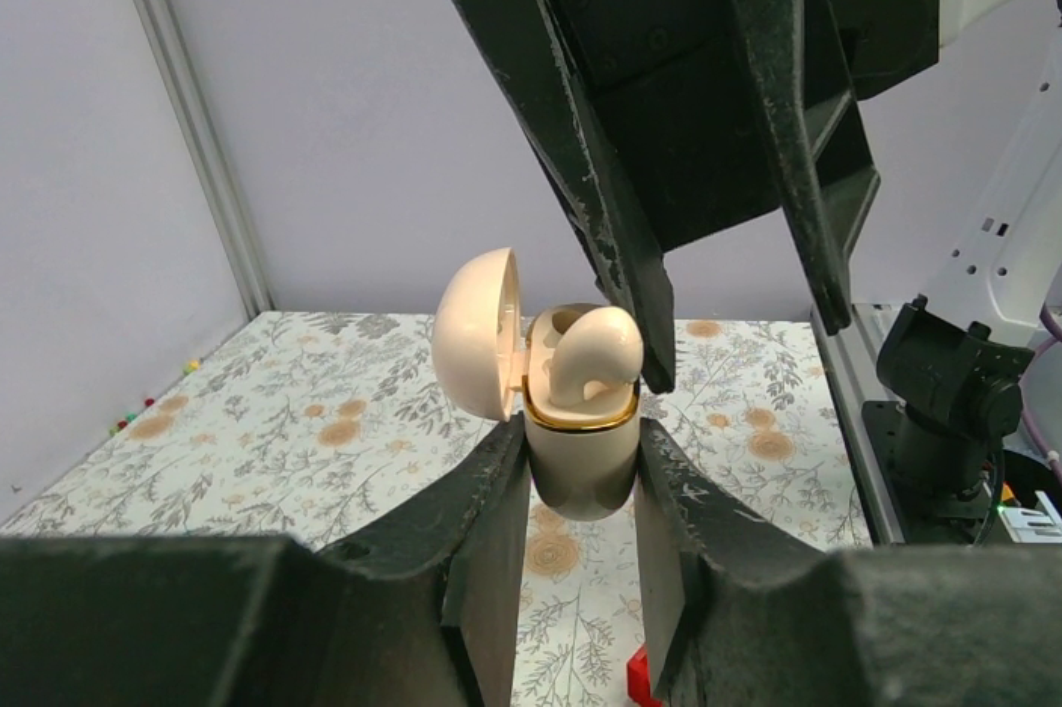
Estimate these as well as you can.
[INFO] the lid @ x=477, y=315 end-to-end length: 1.2 in
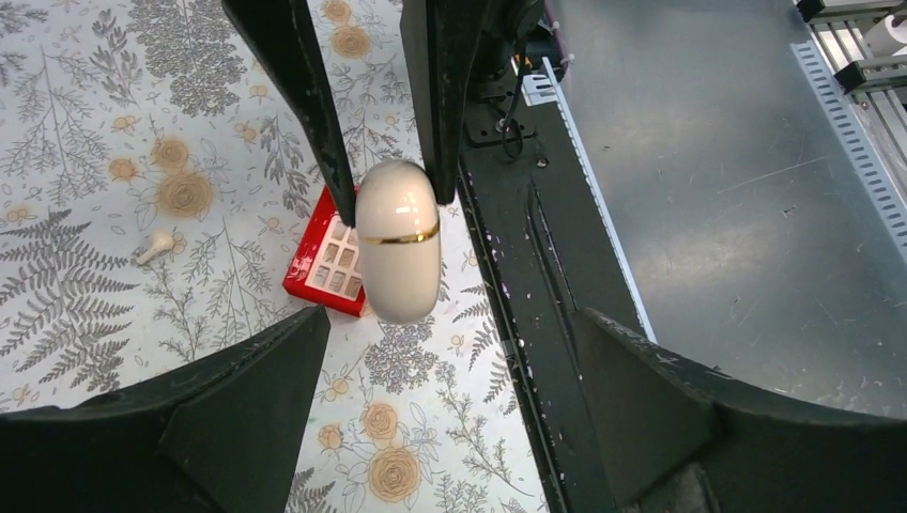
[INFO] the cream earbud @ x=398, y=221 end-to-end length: 1.8 in
